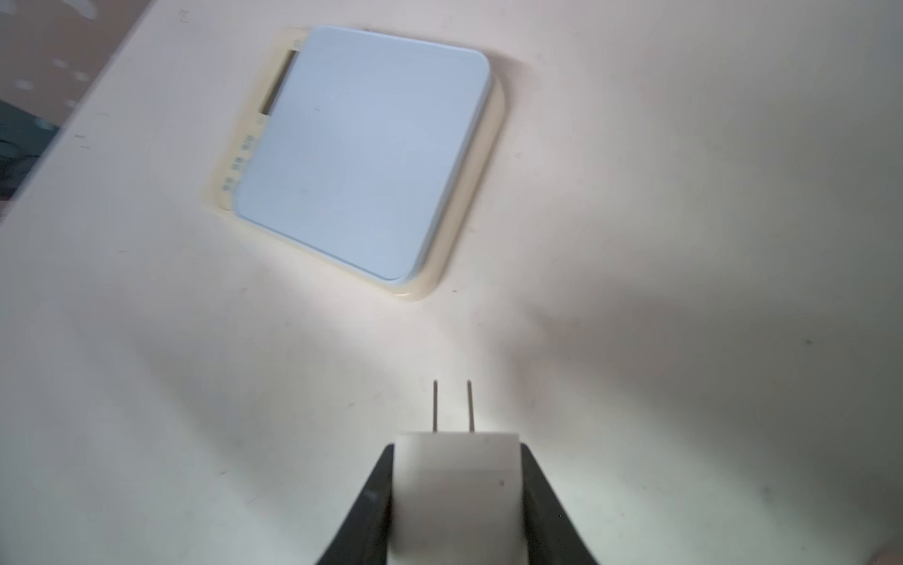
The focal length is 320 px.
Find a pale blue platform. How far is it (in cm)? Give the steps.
Location: (374, 116)
Endpoints: (318, 252), (411, 39)
Span in pixels = √((411 - 318)² + (252 - 39)²) = 232 px
Real span ≈ 12.7 cm
Distance = focal length · real span / span in pixels = 320 · 12.7 / 232 = 17.5 cm
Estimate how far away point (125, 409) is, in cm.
23.0
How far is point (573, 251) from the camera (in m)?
0.17
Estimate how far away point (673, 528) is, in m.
0.14
